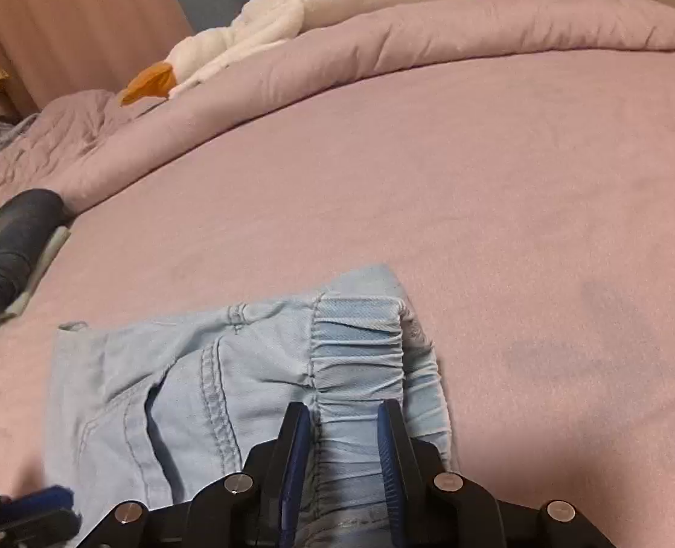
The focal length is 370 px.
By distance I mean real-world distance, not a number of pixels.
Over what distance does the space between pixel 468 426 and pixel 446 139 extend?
21.9 cm

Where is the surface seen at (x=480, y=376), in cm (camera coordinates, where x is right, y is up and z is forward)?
(5.4, -3.8, 13.0)

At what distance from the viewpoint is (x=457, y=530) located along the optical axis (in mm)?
56

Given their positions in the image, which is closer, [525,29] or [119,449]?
[119,449]

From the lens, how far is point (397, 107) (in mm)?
333

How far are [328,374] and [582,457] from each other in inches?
3.60

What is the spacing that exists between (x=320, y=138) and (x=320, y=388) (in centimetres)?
28.0

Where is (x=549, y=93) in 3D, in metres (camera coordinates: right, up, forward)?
(0.188, 0.170, 0.275)

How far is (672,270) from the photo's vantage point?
0.122 m

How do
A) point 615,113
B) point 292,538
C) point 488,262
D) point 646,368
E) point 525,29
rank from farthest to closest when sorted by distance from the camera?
point 525,29 → point 615,113 → point 488,262 → point 646,368 → point 292,538

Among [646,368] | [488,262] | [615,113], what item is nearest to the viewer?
[646,368]

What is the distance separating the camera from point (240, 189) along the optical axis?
0.329m

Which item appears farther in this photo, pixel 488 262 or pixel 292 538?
pixel 488 262

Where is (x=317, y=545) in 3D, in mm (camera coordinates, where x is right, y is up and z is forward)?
(-7, -79, 89)

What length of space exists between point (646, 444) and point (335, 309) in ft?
0.395

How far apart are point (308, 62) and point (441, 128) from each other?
0.218 meters

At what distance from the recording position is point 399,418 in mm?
98

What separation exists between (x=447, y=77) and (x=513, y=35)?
113 millimetres

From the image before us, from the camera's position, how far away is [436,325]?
0.506 feet

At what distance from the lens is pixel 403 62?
385mm

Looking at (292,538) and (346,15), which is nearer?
(292,538)

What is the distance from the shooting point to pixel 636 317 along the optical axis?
11.7 centimetres

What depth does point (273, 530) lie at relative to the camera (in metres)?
0.060
